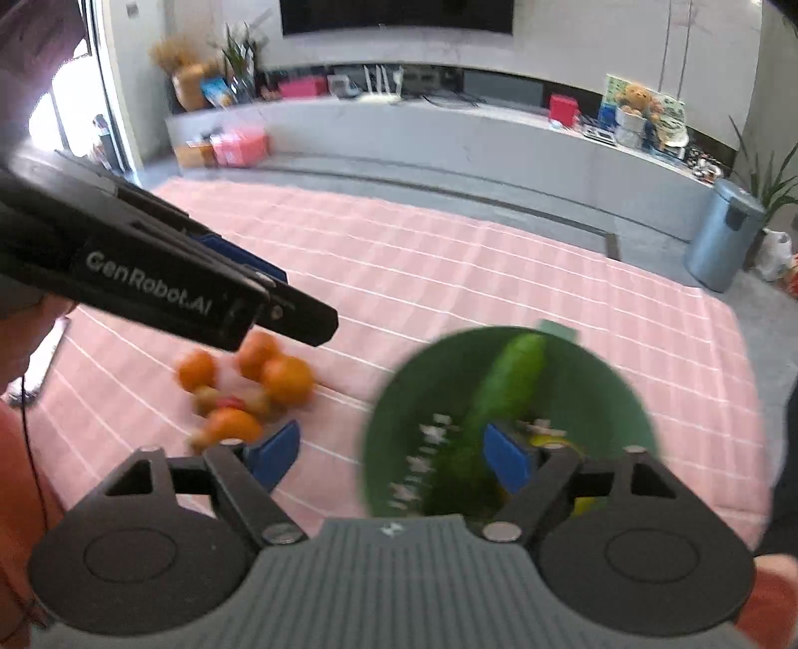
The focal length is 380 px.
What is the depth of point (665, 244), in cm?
125.2
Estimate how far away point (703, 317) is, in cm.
38.3
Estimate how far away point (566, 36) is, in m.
1.104
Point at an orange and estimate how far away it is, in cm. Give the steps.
Pixel: (289, 382)
Opposite edges: (276, 357), (302, 404)
Apparent span = sqrt((302 - 276)^2 + (404 - 357)^2) = 54 px
Actual span: about 4.6 cm
Distance = focal length * actual span / apparent span = 380 * 4.6 / 54 = 32.4 cm
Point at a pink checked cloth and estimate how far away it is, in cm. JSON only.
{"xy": [405, 275], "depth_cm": 43.8}
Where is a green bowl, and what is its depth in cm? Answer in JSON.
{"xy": [586, 400], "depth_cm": 25.6}
